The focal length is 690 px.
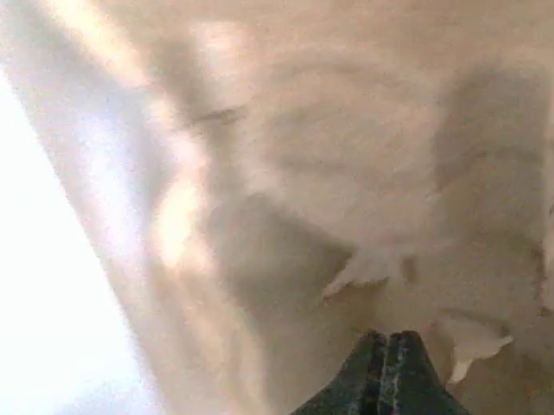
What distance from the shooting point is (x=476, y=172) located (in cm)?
13.9

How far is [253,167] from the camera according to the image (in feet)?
0.504

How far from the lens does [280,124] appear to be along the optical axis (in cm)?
14.8

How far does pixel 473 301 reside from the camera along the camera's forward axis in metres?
0.154

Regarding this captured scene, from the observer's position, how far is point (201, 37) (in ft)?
0.472

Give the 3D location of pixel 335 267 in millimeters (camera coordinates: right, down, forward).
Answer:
(14, 14, 161)

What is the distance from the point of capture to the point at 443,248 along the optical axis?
0.151 metres

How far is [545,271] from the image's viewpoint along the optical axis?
146mm

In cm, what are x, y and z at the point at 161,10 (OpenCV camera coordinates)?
(-2.1, -3.7, 14.3)

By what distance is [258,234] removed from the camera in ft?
0.527

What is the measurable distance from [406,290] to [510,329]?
26mm

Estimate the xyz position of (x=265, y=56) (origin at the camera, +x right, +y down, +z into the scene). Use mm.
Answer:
(-2, -30, 142)

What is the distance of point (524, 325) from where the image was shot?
15.1cm

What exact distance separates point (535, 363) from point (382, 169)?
0.194 feet

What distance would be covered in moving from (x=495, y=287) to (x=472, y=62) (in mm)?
53

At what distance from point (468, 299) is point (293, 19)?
72 mm
